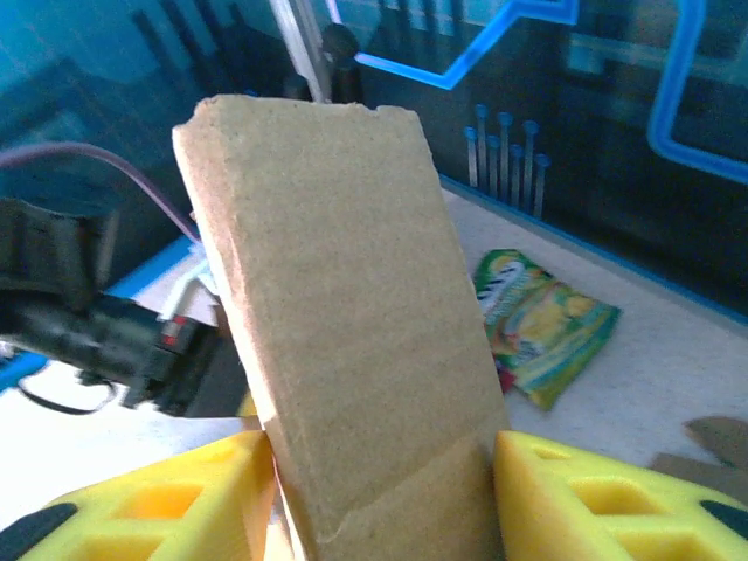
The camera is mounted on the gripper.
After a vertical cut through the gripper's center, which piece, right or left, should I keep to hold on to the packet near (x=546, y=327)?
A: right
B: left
A
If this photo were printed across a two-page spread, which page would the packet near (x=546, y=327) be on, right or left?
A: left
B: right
B
